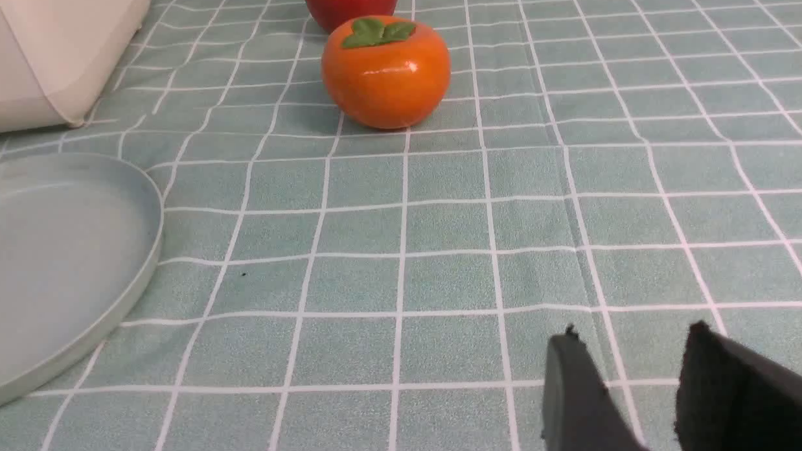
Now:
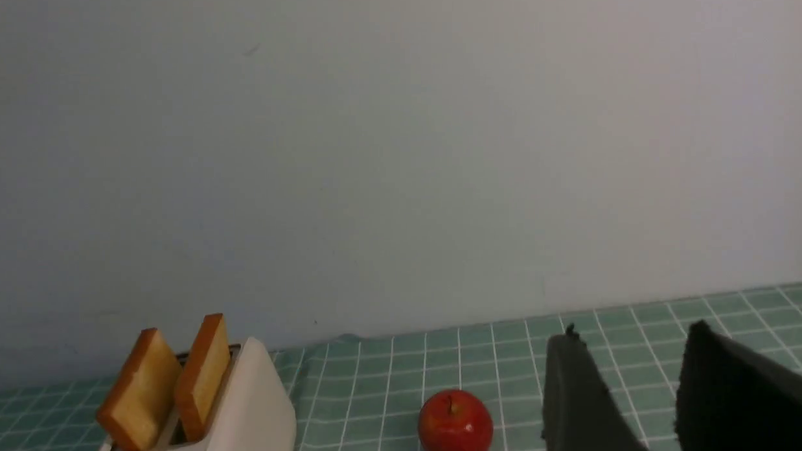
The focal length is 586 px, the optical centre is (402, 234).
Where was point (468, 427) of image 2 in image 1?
out of view
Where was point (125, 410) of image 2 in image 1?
out of view
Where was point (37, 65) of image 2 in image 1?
out of view
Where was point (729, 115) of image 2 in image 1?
out of view
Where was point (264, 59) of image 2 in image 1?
out of view
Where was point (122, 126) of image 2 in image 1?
out of view
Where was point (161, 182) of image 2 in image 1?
out of view
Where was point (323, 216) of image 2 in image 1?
out of view
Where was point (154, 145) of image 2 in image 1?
out of view
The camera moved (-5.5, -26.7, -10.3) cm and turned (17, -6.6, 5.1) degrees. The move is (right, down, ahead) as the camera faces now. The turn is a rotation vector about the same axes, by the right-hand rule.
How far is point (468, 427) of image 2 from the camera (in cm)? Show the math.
Match in image 1: out of view, so can't triangulate
Depth by eye ≈ 58.8 cm
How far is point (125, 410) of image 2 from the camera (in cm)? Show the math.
Match in image 1: out of view, so can't triangulate
Depth by eye ≈ 51.4 cm
